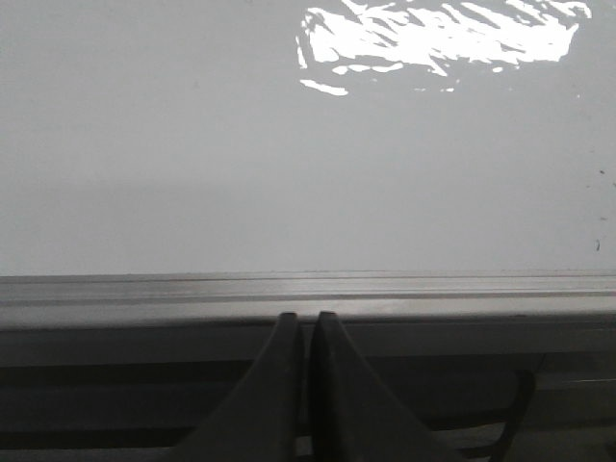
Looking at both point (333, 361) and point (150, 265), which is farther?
point (150, 265)

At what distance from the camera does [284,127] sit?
0.647ft

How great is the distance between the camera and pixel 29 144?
0.612 feet

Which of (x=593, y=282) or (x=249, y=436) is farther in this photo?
(x=593, y=282)

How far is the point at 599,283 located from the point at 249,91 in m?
0.17

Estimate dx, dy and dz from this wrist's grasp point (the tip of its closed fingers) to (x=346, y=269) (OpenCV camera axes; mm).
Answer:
(16, -10, 75)

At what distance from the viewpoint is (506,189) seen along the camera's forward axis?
0.665 feet

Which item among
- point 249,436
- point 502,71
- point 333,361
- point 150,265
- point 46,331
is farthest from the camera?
point 502,71

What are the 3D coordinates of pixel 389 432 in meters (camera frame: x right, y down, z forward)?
(0.012, 0.032, 0.069)

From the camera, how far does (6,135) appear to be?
0.19 meters

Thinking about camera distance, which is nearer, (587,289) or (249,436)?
(249,436)

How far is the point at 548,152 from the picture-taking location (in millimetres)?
206

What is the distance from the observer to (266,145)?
196 millimetres

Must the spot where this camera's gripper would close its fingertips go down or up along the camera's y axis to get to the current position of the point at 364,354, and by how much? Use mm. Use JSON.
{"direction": "down", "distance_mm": 25}

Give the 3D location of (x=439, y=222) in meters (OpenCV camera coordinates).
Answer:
(0.055, 0.005, 0.199)

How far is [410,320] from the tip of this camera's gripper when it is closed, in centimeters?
7.9

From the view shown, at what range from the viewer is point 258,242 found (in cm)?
19.1

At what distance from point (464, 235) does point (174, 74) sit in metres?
0.14

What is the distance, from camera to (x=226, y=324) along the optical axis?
173 mm

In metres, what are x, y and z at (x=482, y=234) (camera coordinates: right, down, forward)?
(0.073, 0.009, 0.200)

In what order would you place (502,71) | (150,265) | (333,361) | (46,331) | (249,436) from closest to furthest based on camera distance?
(249,436) < (333,361) < (46,331) < (150,265) < (502,71)

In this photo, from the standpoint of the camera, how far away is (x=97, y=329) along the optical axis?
166 millimetres

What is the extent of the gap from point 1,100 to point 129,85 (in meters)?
0.05

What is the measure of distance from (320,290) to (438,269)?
0.05m

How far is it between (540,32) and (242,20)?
0.428 feet

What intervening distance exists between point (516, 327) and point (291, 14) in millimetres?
160

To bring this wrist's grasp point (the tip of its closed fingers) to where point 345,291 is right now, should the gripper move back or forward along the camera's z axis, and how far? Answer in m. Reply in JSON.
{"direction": "forward", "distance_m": 0.067}
